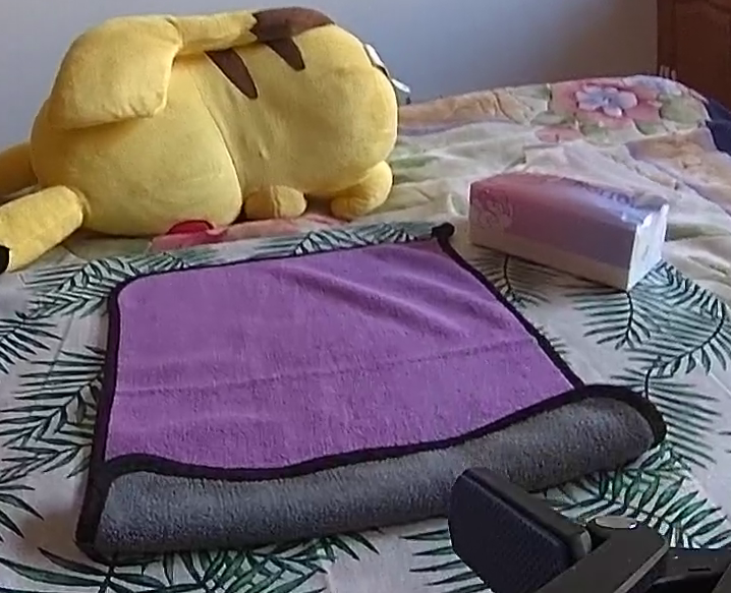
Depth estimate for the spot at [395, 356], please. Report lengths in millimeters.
474 millimeters.

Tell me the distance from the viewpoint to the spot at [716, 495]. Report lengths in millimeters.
350 millimeters.

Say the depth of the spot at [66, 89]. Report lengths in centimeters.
63.6 centimeters.

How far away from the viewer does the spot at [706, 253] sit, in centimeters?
67.0 centimeters.

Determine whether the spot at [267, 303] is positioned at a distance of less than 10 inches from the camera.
No.

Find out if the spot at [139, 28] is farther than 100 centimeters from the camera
No.

